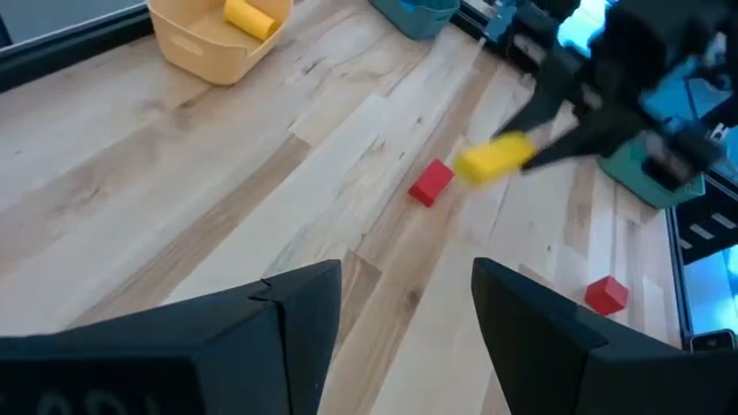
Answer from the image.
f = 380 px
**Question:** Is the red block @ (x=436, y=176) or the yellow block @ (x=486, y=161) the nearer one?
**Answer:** yellow block

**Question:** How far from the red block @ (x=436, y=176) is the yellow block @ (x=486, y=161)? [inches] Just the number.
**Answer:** 7.0

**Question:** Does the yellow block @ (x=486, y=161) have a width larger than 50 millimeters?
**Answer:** Nope

